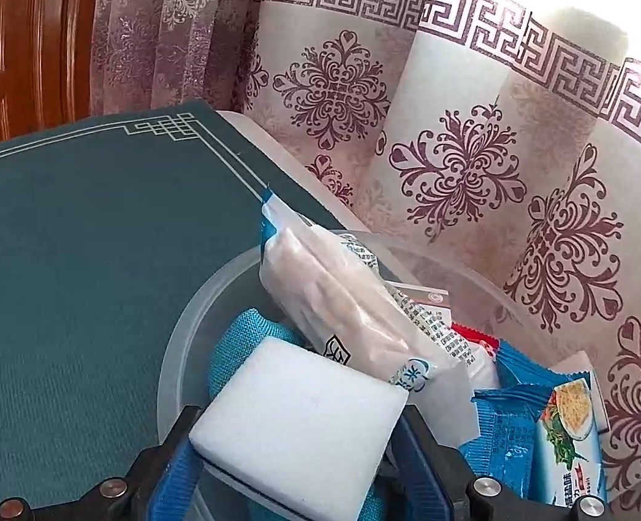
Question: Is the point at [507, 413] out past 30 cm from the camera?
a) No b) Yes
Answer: a

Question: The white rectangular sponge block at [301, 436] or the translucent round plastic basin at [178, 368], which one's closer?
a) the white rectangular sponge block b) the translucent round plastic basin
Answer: a

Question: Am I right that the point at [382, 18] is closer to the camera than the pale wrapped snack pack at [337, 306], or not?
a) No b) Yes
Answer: a

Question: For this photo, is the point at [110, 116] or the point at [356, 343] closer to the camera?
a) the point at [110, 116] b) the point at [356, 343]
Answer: b

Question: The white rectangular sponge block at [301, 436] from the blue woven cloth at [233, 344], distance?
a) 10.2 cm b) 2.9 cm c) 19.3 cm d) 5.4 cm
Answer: d

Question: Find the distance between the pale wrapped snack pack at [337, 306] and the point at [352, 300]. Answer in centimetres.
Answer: 0.6 cm

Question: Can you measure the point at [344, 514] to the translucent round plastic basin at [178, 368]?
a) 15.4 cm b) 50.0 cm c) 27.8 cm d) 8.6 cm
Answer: d

